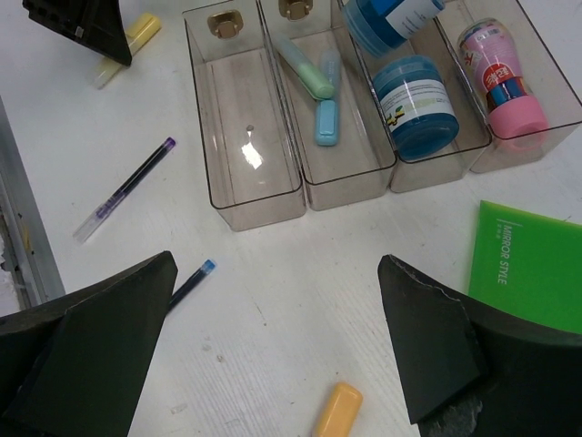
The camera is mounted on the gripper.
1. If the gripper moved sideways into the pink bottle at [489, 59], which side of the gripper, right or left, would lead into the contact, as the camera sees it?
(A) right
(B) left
(A) right
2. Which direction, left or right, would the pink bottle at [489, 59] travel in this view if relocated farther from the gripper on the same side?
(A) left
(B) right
(B) right
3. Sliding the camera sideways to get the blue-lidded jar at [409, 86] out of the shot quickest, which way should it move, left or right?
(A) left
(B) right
(A) left
